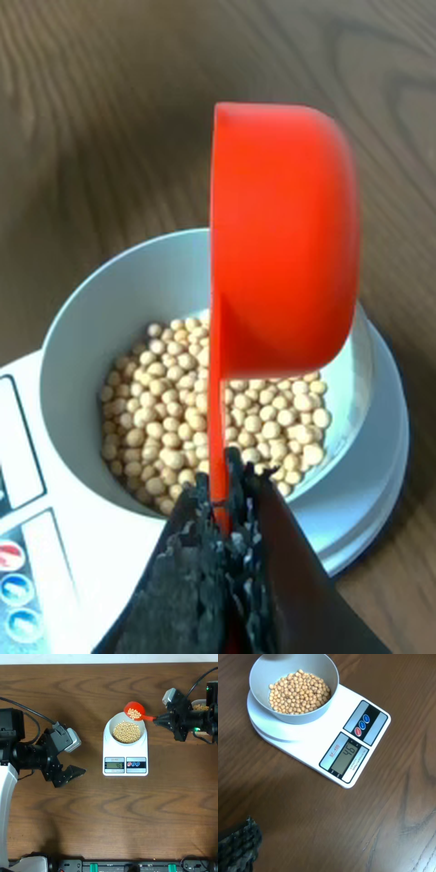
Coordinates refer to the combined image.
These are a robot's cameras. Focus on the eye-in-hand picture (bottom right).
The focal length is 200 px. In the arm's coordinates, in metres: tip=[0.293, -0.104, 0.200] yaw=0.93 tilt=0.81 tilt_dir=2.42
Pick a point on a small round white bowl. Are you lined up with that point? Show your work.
Small round white bowl: pixel (323, 668)
Spot straight below the gripper: (341, 834)
Offset right in the image ≈ -0.036 m
Offset up in the image ≈ 0.242 m
Image right, in the arm's axes = (cos(yaw), sin(yaw)) = (cos(0.93), sin(0.93)) = (0.598, 0.802)
Image up, in the arm's axes = (-sin(yaw), cos(yaw)) = (-0.802, 0.598)
Move = offset right × image right + offset up × image up = -0.036 × (0.598, 0.802) + 0.242 × (-0.802, 0.598) = (-0.216, 0.116) m
New position = tip + move = (0.293, -0.104) + (-0.216, 0.116) = (0.077, 0.012) m
Distance to move = √((-0.216)² + 0.116²) = 0.245 m
Lined up (within 0.02 m)? 0.245 ≥ 0.02, so no
